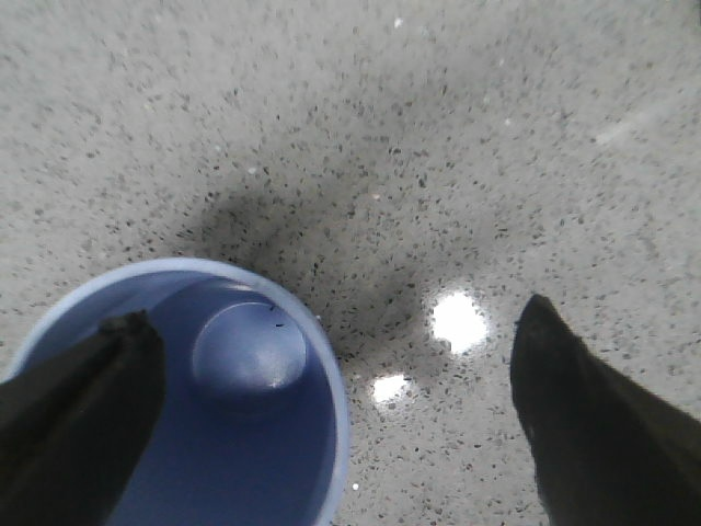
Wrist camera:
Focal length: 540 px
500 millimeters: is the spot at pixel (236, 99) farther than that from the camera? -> no
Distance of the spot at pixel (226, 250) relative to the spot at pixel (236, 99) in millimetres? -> It comes to 66 millimeters.
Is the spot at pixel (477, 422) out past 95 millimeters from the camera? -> yes
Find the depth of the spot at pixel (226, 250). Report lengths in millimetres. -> Depth: 228 millimeters.
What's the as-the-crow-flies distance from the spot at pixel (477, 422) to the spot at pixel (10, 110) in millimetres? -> About 238 millimeters, straight-line.
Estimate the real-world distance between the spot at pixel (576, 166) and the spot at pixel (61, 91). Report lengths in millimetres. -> Looks like 223 millimeters.
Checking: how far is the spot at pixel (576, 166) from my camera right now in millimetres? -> Looks like 230 millimeters.
